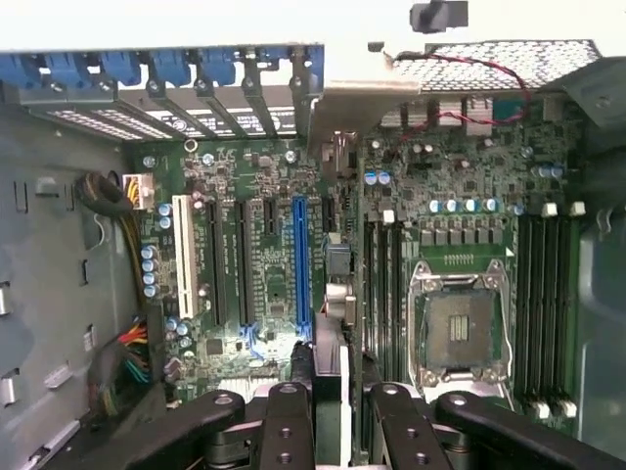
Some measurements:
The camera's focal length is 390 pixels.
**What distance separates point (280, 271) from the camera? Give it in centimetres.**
The camera is 28.0 centimetres from point (280, 271).

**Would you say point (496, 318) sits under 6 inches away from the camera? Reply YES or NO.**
NO

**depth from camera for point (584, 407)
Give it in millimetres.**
Estimated at 284 millimetres.

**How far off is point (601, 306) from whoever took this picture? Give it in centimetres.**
Looks like 26.7 centimetres.

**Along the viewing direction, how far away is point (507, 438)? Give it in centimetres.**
8.5 centimetres or so.

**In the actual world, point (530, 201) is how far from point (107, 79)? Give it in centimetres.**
About 27.2 centimetres.

